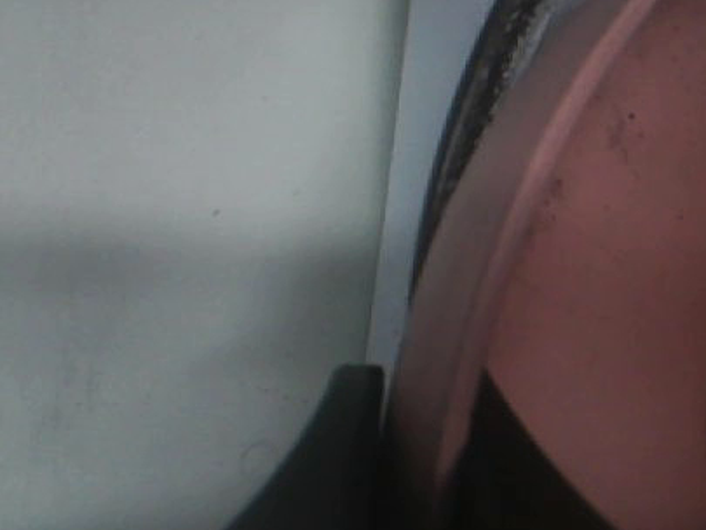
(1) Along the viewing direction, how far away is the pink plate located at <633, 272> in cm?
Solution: 15.0 cm.
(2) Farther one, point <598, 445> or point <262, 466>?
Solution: Point <262, 466>.
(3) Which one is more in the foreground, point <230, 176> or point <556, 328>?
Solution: Point <556, 328>.
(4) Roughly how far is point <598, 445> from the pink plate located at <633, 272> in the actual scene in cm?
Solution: 3.0 cm.
